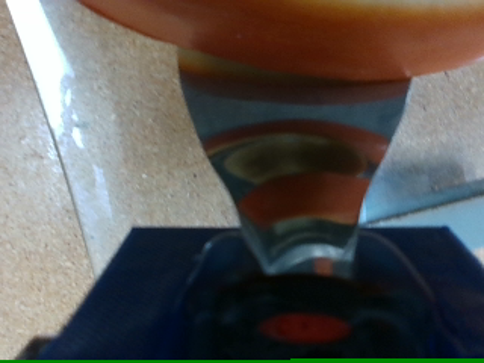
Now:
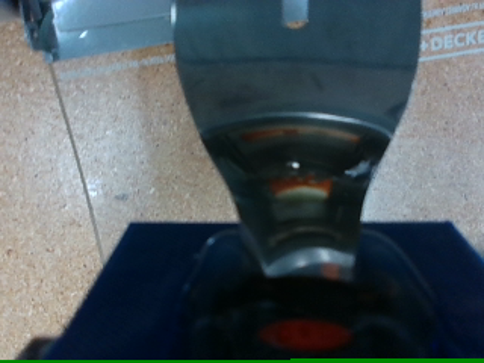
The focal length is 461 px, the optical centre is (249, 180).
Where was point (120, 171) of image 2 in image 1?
[79, 99]
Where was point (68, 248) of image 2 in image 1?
[32, 182]
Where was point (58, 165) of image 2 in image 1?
[14, 96]
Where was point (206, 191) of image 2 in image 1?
[169, 116]
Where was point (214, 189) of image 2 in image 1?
[177, 114]
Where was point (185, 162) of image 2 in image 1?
[145, 87]
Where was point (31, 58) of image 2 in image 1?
out of view
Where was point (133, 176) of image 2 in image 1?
[93, 103]
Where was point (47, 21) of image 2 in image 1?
out of view
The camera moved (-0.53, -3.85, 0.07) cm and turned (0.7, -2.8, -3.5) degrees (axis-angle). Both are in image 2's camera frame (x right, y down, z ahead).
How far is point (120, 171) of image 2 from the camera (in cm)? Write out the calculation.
Match in image 1: (79, 99)
Lens distortion: small
Corrected for the turn = (79, 99) rotated by (-0.7, 2.8, 3.5) degrees = (109, 97)
Disparity in y = 97 - 171 = -74 px
Pixels from centre = 97 - 180 = -83 px
Depth = (focal length * move down - pixels from centre * move ahead) / disparity = (461 * (-3.85) - (-83) * 0.07) / (-74) = (-1774.85 - (-5.81)) / (-74) = -1769.04 / (-74) = 23.9 cm
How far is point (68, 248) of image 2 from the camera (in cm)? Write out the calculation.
Match in image 1: (32, 182)
Lens distortion: small
Corrected for the turn = (32, 182) rotated by (-0.7, 2.8, 3.5) degrees = (59, 175)
Disparity in y = 175 - 248 = -73 px
Pixels from centre = 175 - 180 = -5 px
Depth = (focal length * move down - pixels from centre * move ahead) / disparity = (461 * (-3.85) - (-5) * 0.07) / (-73) = (-1774.85 - (-0.35)) / (-73) = -1774.5 / (-73) = 24.3 cm
